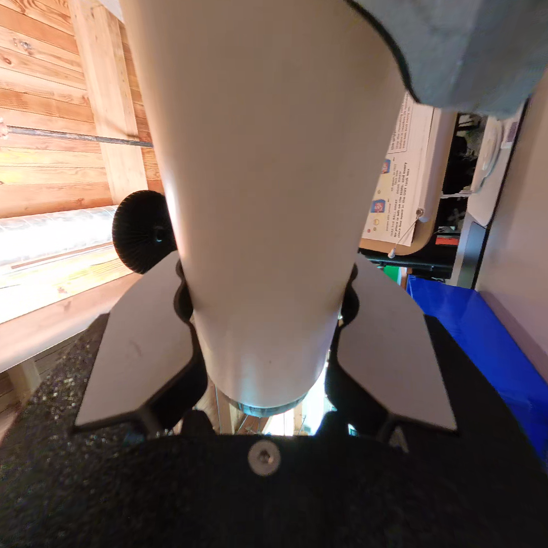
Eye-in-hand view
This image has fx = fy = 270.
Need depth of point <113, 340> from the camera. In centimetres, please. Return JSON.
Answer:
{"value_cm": 7.6}
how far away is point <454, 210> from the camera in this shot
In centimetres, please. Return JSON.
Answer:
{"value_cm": 185.1}
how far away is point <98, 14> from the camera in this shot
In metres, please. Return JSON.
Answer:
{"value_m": 2.077}
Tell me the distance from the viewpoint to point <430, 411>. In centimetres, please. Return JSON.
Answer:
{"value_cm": 6.1}
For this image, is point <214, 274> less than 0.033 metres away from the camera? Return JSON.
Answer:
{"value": false}
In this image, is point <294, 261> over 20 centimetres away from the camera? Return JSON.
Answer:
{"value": false}
